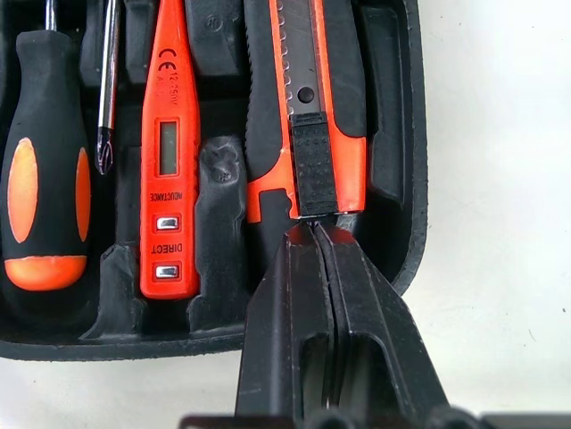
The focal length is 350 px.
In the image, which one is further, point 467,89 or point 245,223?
point 467,89

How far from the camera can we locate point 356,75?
0.108 metres

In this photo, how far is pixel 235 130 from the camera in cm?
12.2

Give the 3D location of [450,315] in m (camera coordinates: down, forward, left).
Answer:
(0.034, 0.121, -0.057)

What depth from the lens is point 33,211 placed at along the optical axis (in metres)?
0.104

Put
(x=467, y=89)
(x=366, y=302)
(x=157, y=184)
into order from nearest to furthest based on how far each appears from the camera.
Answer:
(x=366, y=302), (x=157, y=184), (x=467, y=89)

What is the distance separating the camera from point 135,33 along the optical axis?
0.118 metres

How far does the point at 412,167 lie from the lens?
0.101m

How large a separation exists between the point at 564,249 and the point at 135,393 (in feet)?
0.514

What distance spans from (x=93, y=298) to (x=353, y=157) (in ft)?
0.301

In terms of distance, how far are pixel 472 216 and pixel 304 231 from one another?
6.8 centimetres

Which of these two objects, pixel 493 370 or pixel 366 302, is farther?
pixel 493 370

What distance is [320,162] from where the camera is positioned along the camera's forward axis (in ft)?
0.344

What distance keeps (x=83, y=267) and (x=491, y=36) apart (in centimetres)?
16.9

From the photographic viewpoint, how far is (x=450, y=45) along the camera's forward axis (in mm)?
134

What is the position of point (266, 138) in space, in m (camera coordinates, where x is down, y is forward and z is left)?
(-0.025, 0.110, 0.006)

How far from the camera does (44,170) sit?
0.106 metres

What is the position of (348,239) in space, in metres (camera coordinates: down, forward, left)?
(0.006, 0.086, -0.015)

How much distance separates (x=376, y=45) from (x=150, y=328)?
0.110 metres

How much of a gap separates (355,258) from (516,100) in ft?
0.344

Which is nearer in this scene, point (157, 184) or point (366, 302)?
point (366, 302)

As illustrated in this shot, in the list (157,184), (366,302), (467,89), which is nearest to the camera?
(366,302)

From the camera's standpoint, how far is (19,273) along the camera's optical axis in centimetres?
10.4
